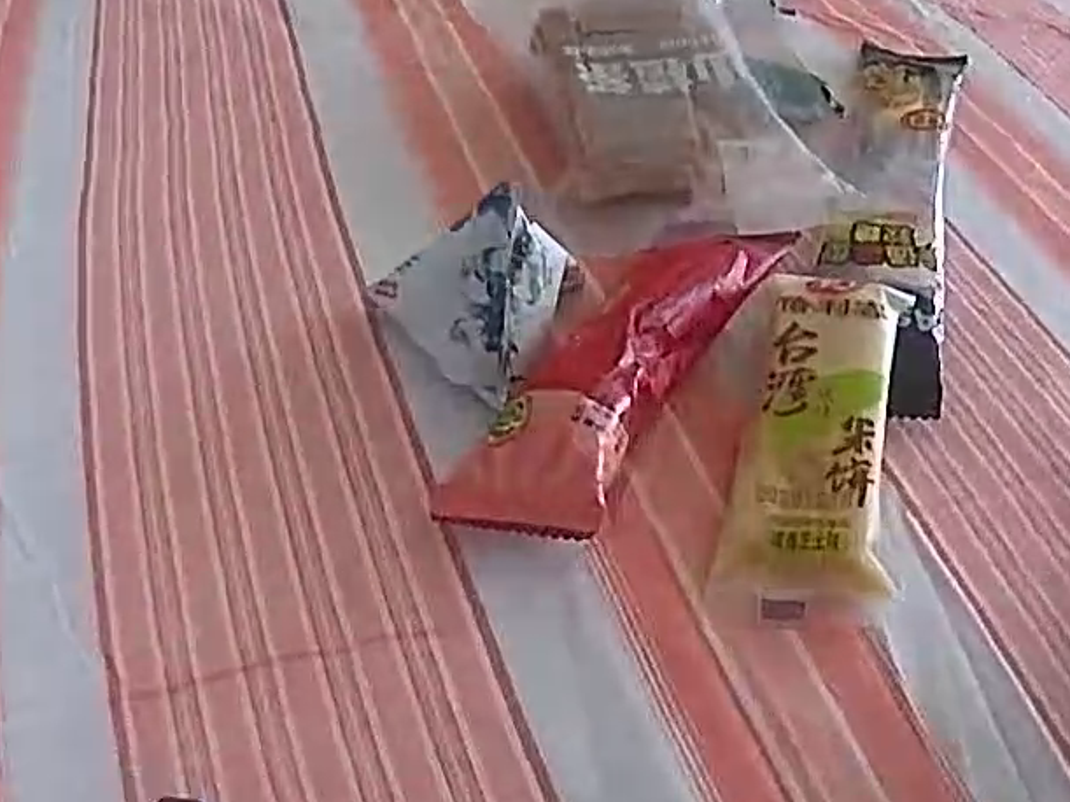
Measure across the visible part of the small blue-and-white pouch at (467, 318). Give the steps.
True size ≈ 4.6 cm
Opposite edges: (418, 361), (558, 241)
Size in the image = sqrt((558 - 418)^2 + (361 - 241)^2) = 184 px
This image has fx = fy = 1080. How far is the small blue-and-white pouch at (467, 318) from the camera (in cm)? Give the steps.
Depth = focal length * true size / size in the image = 1080 * 4.6 / 184 = 27.0 cm
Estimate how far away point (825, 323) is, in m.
0.270
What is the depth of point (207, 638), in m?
0.213
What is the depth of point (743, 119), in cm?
32.1
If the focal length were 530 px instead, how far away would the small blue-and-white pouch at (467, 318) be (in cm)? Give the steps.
Depth = focal length * true size / size in the image = 530 * 4.6 / 184 = 13.2 cm
